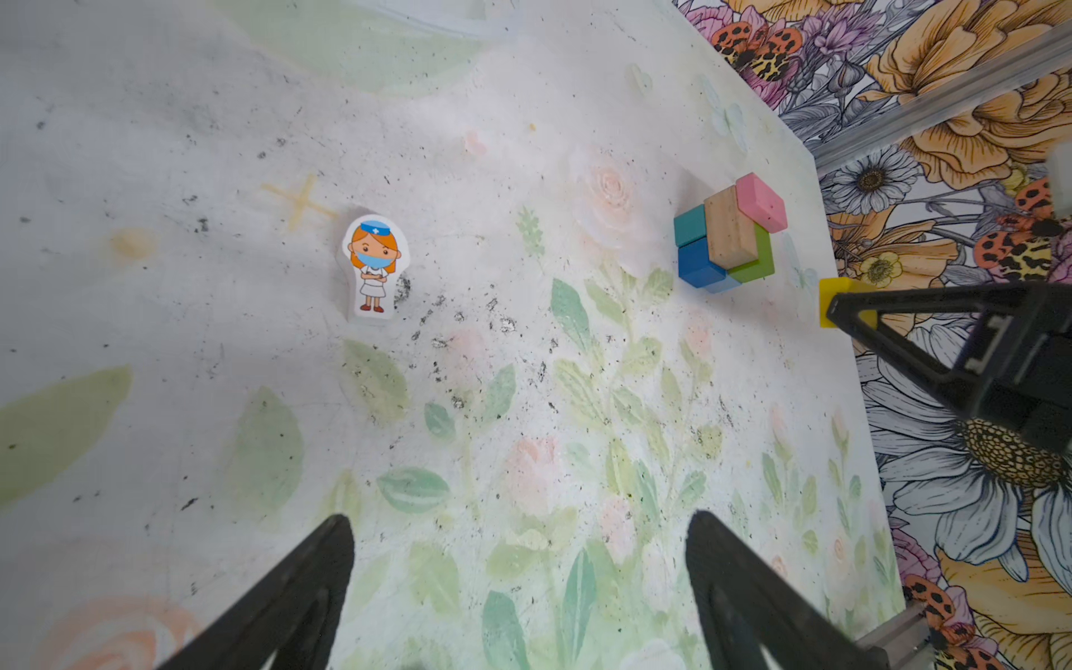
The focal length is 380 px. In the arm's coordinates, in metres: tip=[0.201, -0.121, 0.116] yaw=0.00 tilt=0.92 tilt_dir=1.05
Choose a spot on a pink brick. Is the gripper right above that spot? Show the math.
Pink brick: pixel (761, 203)
Spot straight below the gripper: (392, 495)
Offset right in the picture ~ 0.268 m
Offset up in the picture ~ 0.205 m
Picture right, in the arm's axes = (cos(yaw), sin(yaw)) = (cos(0.00), sin(0.00)) = (1.000, 0.000)
Picture up, in the arm's axes = (-sin(yaw), cos(yaw)) = (0.000, 1.000)
Move = offset right * picture right + offset up * picture up = 0.268 * (1.000, 0.000) + 0.205 * (0.000, 1.000) = (0.268, 0.205) m
Target = tip + move = (0.201, -0.121) + (0.268, 0.205) = (0.469, 0.084) m
Distance to move = sqrt(0.268**2 + 0.205**2) = 0.337 m
Lined up (within 0.02 m)? 0.337 >= 0.02, so no
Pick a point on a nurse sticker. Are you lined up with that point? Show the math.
Nurse sticker: pixel (374, 247)
Spot straight below the gripper: (392, 495)
Offset right in the picture ~ -0.025 m
Offset up in the picture ~ 0.108 m
Picture right, in the arm's axes = (cos(yaw), sin(yaw)) = (cos(0.00), sin(0.00)) = (1.000, 0.000)
Picture up, in the arm's axes = (-sin(yaw), cos(yaw)) = (0.000, 1.000)
Move = offset right * picture right + offset up * picture up = -0.025 * (1.000, 0.000) + 0.108 * (0.000, 1.000) = (-0.025, 0.108) m
Target = tip + move = (0.201, -0.121) + (-0.025, 0.108) = (0.176, -0.013) m
Distance to move = sqrt((-0.025)**2 + 0.108**2) = 0.111 m
Lined up (within 0.02 m)? 0.111 >= 0.02, so no
